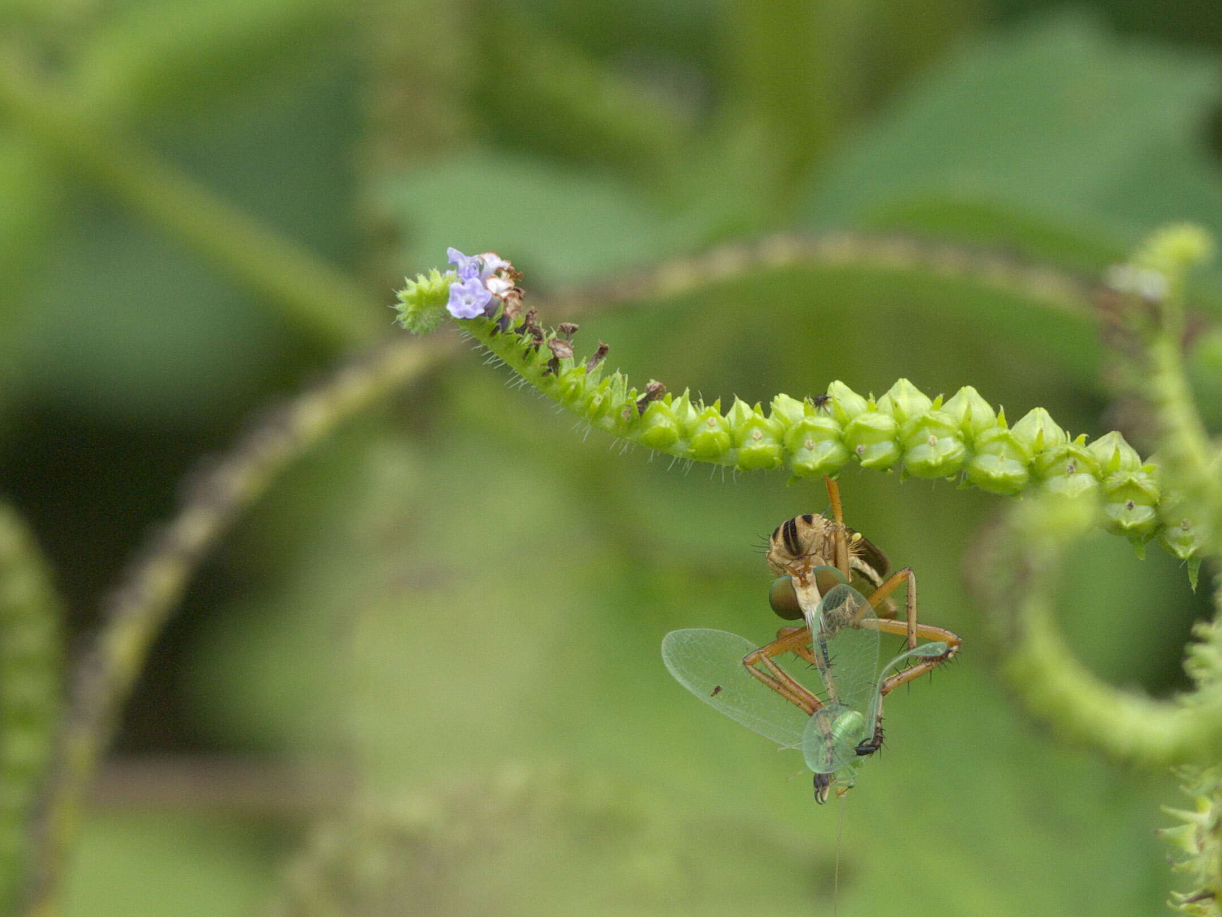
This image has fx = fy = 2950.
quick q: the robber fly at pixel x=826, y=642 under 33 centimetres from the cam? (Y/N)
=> Y
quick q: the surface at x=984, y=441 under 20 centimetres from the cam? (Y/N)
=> Y
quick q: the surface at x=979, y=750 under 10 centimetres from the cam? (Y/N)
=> N
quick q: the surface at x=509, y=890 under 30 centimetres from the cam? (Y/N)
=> Y
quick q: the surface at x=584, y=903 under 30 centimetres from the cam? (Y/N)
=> Y
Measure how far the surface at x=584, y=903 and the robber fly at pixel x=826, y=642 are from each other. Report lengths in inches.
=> 2.7 inches
